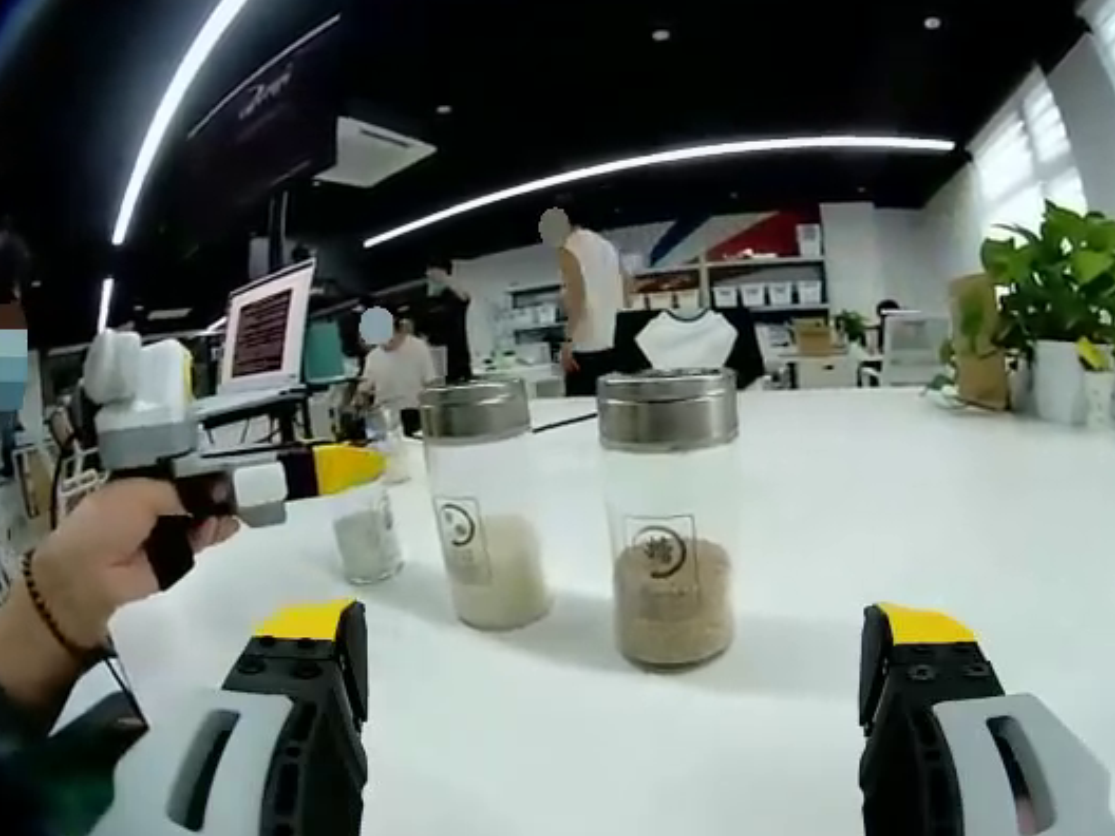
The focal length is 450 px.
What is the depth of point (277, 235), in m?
0.698
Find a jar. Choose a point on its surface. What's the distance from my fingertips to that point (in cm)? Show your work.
Where the fingertips would meet: pixel (651, 591), depth ≈ 12.8 cm
Jar: pixel (668, 421), depth ≈ 14.5 cm
Forward = object depth - fingertip depth = 14.5 - 12.8 = 1.7 cm
Right of the fingertips ≈ 0.6 cm
Down from the fingertips ≈ -5.2 cm
Distance = √(forward² + right² + down²) = √(1.7² + 0.6² + (-5.2)²) = 5.5 cm
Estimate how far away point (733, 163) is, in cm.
410.0
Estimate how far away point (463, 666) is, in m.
0.168
